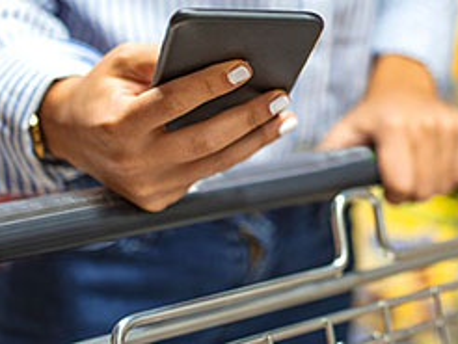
camera to the point at [127, 21] longer than camera to the point at [151, 140]? (yes/no)
Answer: yes
please estimate depth for the smartphone
Answer: approximately 0.805 m
Does the point at [218, 123] lie farther from the camera than the point at [222, 259]? (yes/no)
Answer: no
